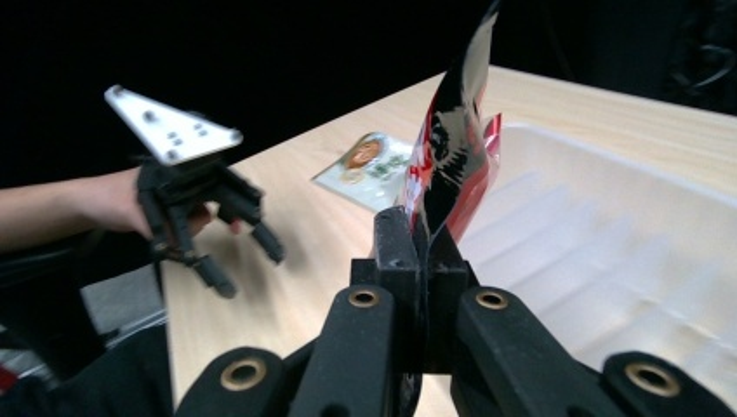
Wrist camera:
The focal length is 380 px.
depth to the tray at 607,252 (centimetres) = 25
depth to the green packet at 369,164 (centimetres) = 48
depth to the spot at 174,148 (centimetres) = 28
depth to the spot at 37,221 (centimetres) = 37
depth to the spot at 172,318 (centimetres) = 35
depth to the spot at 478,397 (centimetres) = 6
